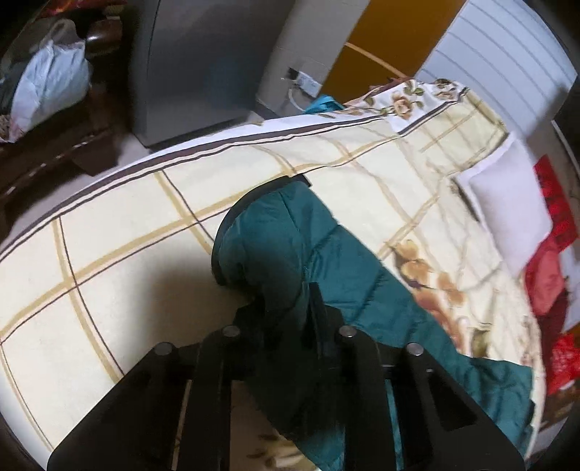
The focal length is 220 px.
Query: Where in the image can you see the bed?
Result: x=119, y=232
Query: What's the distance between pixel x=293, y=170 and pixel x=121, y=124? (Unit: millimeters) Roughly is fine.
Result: 982 mm.
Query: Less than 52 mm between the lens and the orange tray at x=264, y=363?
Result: Not in this picture.
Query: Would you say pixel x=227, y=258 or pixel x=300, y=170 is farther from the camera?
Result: Pixel x=300, y=170.
